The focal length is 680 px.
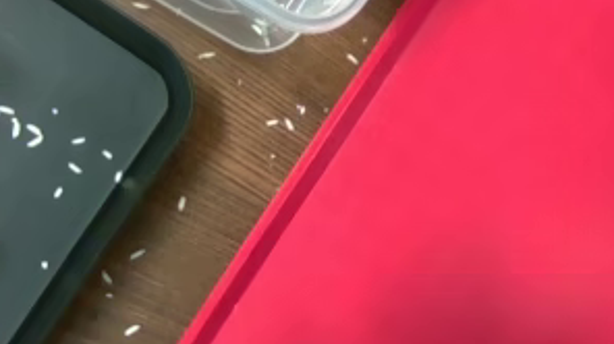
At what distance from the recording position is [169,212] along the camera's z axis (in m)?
0.307

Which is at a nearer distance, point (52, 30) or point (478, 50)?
point (52, 30)

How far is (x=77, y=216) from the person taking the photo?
11.76 inches

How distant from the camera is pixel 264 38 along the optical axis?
0.305 m

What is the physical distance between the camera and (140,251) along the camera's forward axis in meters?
0.307

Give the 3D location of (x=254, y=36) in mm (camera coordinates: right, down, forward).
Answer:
(-22, -60, 304)

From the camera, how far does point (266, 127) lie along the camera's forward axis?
0.310 metres

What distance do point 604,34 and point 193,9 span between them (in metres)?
0.203

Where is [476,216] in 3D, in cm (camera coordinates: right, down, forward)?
(8.5, 2.2, 32.9)

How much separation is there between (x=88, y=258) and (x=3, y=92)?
0.075 m

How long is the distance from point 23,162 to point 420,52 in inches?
7.02

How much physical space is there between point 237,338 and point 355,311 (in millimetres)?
56

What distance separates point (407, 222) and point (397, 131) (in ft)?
0.146

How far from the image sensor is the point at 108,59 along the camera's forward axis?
0.295 meters

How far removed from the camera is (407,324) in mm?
328

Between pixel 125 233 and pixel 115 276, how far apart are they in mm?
20

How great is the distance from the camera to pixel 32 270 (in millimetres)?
298

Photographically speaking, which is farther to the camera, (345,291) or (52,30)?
(345,291)

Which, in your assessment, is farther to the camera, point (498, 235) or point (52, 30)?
point (498, 235)

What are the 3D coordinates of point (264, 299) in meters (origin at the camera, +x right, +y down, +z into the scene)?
(-0.019, 0.059, 0.316)

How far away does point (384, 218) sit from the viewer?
12.66 inches
